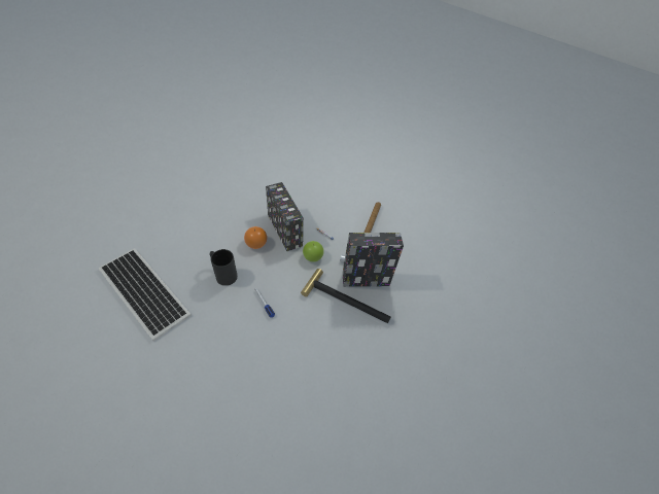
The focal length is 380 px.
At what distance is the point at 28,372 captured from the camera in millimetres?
1054

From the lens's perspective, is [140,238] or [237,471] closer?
[237,471]

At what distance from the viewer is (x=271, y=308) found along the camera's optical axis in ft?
3.999

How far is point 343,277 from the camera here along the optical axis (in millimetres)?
1307

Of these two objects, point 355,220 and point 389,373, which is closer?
point 389,373

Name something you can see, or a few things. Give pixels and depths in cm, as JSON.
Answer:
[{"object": "box", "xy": [284, 216], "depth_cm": 128.4}, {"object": "hammer", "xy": [341, 296], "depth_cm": 125.2}, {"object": "mug", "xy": [226, 272], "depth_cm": 121.9}]

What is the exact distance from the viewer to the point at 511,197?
1667mm

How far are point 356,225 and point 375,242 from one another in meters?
0.352

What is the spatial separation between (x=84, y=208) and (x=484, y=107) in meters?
2.050

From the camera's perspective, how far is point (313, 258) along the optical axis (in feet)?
4.341

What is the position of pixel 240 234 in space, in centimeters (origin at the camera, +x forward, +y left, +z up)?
(142.4, 33.6, 4.9)

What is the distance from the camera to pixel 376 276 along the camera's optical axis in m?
1.267

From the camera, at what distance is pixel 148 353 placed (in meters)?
1.110

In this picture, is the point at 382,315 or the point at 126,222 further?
the point at 126,222

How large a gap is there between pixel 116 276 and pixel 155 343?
11.45 inches

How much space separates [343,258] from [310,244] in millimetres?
130

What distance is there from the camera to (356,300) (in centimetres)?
125.3

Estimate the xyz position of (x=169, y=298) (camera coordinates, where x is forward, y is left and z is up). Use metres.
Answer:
(1.210, 0.514, -0.167)
